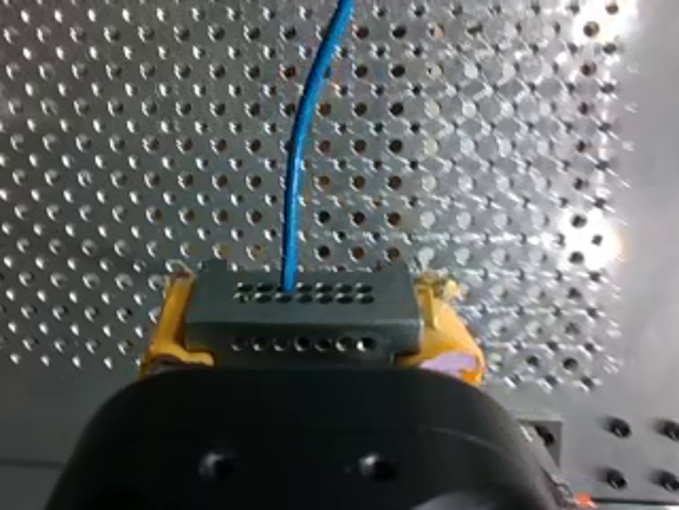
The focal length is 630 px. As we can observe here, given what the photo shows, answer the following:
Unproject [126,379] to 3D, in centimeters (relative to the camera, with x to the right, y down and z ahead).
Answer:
(-13.2, 7.7, 38.6)

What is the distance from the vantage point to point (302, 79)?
35.5 centimetres

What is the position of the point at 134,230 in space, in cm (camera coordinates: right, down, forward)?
(-12.2, -1.5, 37.3)

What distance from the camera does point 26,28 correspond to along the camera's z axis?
1.177 feet

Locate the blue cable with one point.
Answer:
[302,139]

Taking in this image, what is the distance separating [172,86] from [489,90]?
17.6cm

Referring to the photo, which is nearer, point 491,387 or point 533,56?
point 533,56

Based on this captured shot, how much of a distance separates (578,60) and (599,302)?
13.2 centimetres

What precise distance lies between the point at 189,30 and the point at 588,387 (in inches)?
11.90

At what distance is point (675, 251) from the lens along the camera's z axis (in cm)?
35.9

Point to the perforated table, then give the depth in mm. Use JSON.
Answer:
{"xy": [13, 213], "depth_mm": 374}

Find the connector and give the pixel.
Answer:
(300, 309)

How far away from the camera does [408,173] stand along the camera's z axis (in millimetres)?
360

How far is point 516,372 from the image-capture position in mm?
371

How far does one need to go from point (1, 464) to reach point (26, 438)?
2.6 cm

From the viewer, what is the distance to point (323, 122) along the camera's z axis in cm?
35.8

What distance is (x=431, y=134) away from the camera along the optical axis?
0.36 metres

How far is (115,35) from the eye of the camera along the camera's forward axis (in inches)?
14.11
